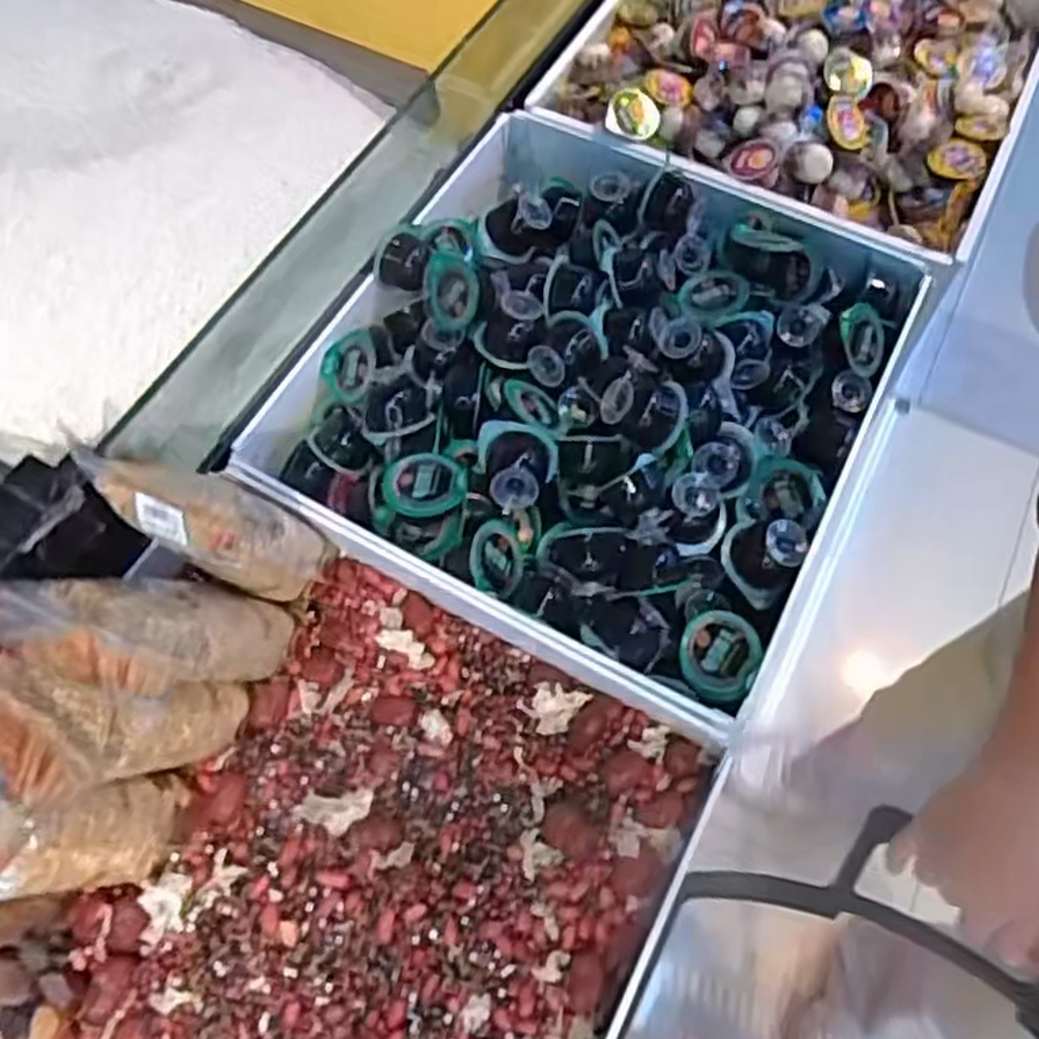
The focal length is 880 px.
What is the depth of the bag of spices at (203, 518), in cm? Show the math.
Endpoints: (76, 450), (314, 583)
Real size ~ 17.1 cm
Size in the image = sqrt((314 - 76)**2 + (583 - 450)**2) = 273 px
Depth = focal length * real size / size in the image = 880 * 17.1 / 273 = 55.1 cm
